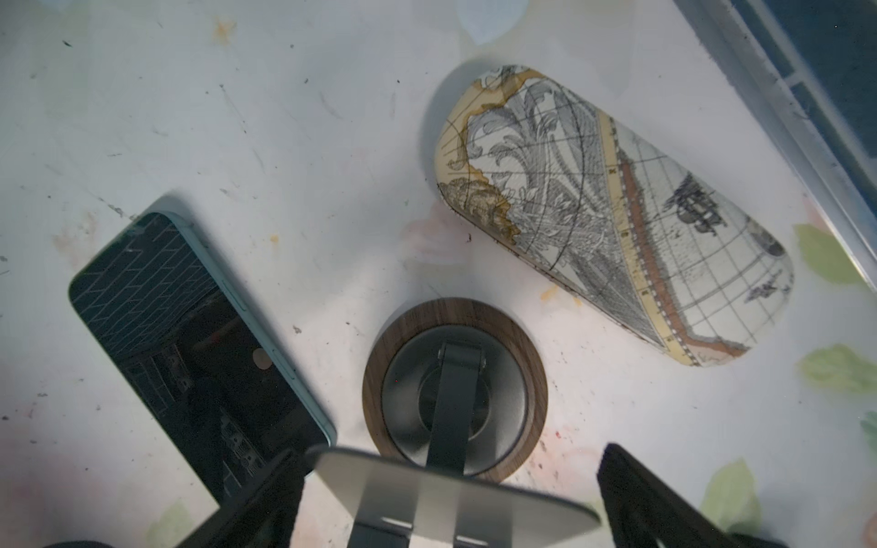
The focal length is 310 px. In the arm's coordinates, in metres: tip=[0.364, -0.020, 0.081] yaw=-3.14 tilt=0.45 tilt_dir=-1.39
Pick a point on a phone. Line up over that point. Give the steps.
Phone: at (156, 301)
Spot straight below the gripper: (453, 385)
Gap right in the picture ≈ -0.154 m
Gap up in the picture ≈ 0.041 m
Picture right, in the arm's axes = (cos(yaw), sin(yaw)) = (cos(-3.14), sin(-3.14)) = (-1.000, -0.002)
Picture up, in the arm's axes = (-sin(yaw), cos(yaw)) = (0.002, -1.000)
Move = gap right × picture right + gap up × picture up = -0.154 × (-1.000, -0.002) + 0.041 × (0.002, -1.000) = (0.154, -0.041) m
New position = tip + move = (0.364, -0.020) + (0.154, -0.041) = (0.518, -0.061) m
Distance to move = √(0.154² + (-0.041)²) = 0.159 m
Lined up before moving (within 0.02 m)? 0.159 ≥ 0.02, so no
